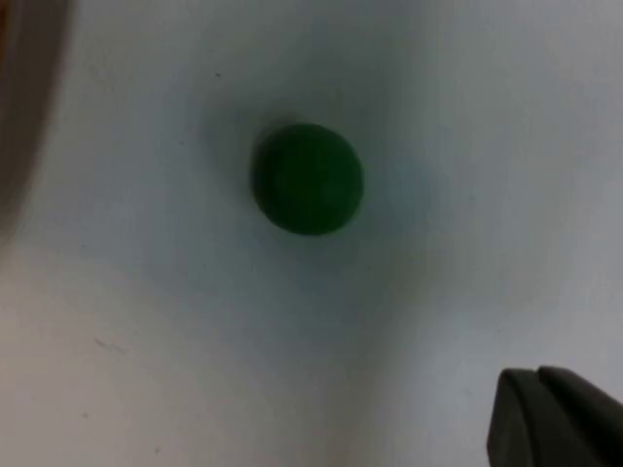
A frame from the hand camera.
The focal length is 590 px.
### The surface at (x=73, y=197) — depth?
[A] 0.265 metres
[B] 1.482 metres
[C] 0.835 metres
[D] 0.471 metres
[A]

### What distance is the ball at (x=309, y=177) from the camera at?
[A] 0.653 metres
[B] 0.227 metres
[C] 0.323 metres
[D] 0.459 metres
[B]

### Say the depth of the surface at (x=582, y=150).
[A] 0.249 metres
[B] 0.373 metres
[A]

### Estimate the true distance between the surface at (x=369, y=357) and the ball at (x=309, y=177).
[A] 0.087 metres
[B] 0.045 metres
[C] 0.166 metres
[A]

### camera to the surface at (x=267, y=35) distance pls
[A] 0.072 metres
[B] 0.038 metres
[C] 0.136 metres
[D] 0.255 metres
[D]

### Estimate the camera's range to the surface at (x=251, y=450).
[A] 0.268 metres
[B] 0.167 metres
[A]

